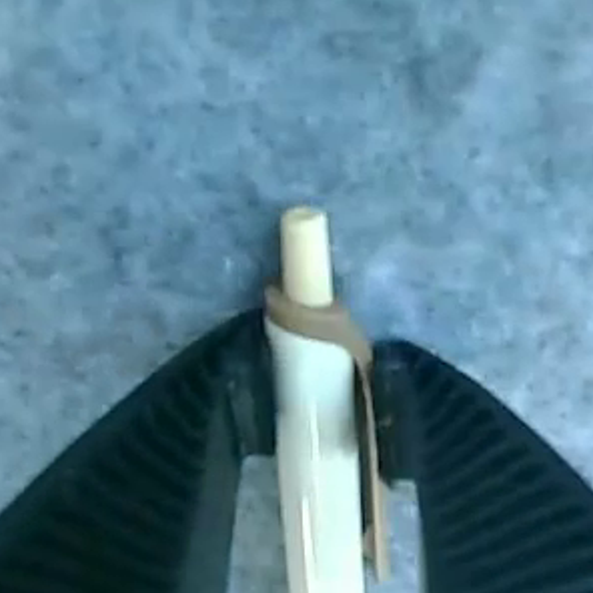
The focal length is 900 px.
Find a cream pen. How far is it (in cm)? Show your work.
Pixel: (317, 501)
Edges: (278, 438), (374, 430)
Apparent size = sqrt((374 - 278)^2 + (438 - 430)^2) = 96 px
Physical size ≈ 1.2 cm
Depth = focal length * physical size / apparent size = 900 * 1.2 / 96 = 11.2 cm
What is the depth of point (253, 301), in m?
0.113
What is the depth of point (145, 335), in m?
0.115
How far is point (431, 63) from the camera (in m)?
0.101
